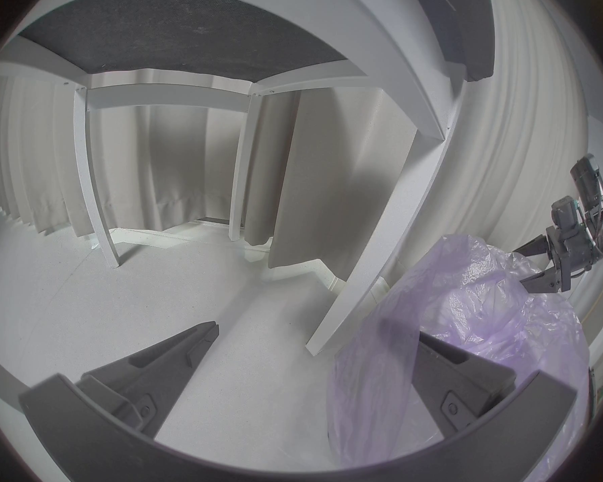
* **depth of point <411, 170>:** 12 cm
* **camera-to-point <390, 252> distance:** 15 cm
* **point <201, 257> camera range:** 41 cm
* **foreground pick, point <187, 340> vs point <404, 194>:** point <187, 340>
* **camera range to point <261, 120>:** 32 cm
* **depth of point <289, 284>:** 42 cm
